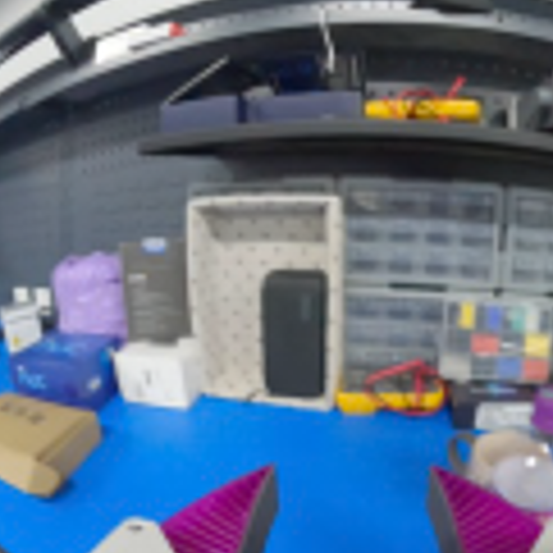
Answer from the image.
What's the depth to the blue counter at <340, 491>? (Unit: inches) 17.1 inches
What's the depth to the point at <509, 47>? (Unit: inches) 21.6 inches
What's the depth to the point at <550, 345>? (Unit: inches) 21.1 inches
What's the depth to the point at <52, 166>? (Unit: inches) 41.2 inches
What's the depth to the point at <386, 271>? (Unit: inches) 26.0 inches
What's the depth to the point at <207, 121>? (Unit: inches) 24.7 inches
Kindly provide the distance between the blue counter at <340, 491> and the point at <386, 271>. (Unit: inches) 14.6 inches
